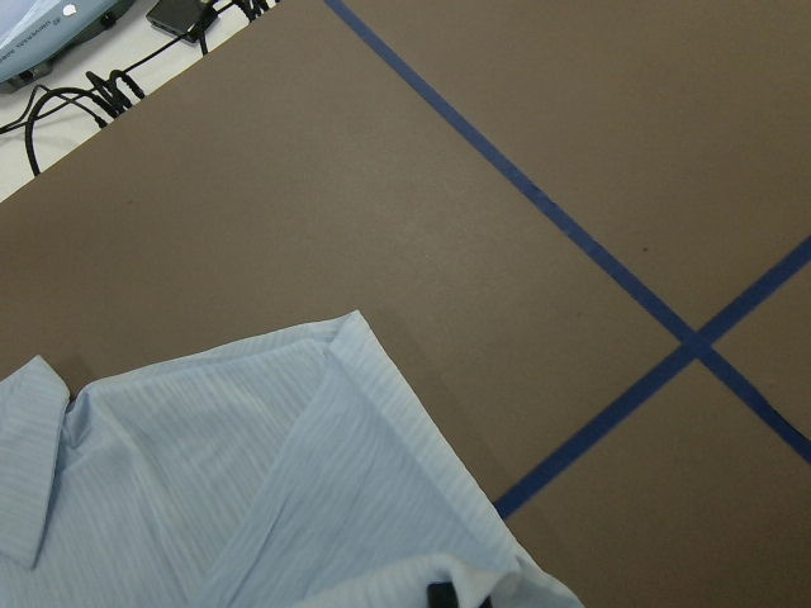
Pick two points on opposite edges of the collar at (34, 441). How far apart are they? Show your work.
Actual span ≈ 13.0 cm
Edge pixels: (34, 357), (34, 565)
Span in the image = 565 − 357 = 208 px
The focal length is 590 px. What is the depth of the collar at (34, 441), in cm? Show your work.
Depth = focal length × actual span ÷ span in the image = 590 × 13.0 ÷ 208 = 36.9 cm
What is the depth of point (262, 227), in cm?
39.7
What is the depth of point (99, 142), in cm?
45.7
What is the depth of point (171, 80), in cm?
46.6
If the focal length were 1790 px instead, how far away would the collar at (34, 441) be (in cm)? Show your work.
Depth = focal length × actual span ÷ span in the image = 1790 × 13.0 ÷ 208 = 111.9 cm
